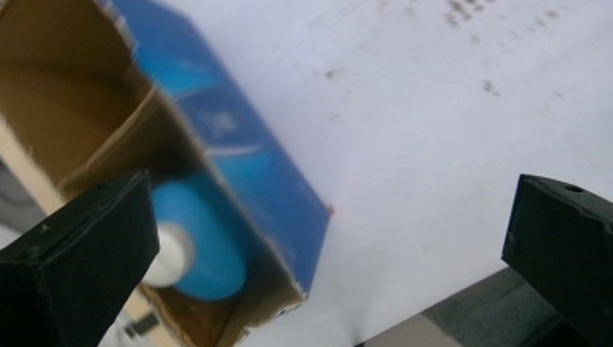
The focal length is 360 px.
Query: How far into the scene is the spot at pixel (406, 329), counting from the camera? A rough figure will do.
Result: 61 cm.
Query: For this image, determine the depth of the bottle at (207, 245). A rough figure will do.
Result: 21 cm.
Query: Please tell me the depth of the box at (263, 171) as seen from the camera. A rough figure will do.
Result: 27 cm.
